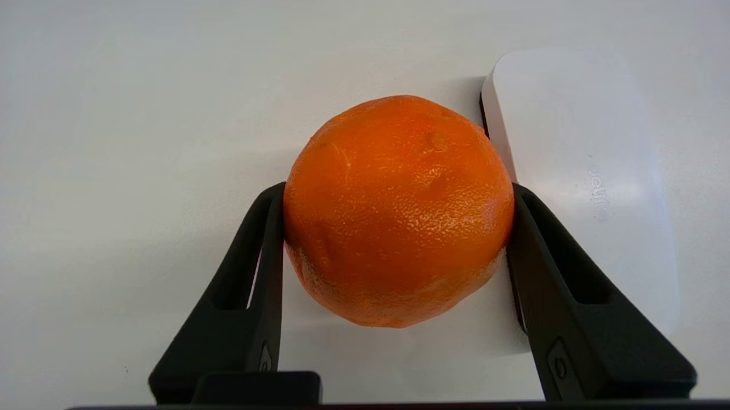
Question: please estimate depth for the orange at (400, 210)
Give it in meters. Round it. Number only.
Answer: 0.09

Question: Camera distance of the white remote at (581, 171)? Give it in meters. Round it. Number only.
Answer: 0.15

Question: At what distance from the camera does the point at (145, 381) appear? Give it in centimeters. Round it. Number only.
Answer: 15

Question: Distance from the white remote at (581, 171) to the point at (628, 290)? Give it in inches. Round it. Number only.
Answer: 2

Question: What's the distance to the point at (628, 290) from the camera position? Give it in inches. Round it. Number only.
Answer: 6

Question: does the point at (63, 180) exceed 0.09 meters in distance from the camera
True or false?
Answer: true

